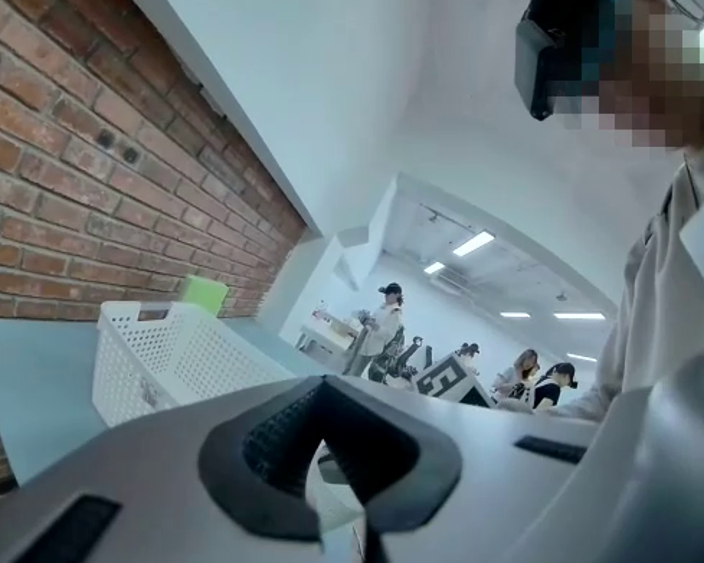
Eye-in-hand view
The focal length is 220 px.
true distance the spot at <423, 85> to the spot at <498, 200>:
1.25 metres
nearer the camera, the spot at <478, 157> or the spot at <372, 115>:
The spot at <372, 115>
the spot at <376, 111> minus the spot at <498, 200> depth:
-0.33 metres
